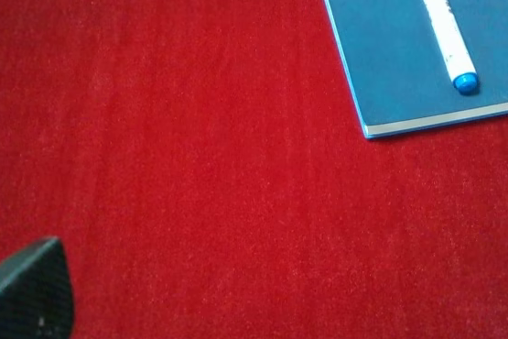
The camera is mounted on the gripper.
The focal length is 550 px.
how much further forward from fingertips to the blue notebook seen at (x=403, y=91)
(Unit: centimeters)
26.7 cm.
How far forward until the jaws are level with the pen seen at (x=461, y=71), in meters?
0.259 m.
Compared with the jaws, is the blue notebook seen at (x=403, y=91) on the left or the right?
Right.
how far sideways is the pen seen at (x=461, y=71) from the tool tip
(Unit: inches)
4.8 in right.
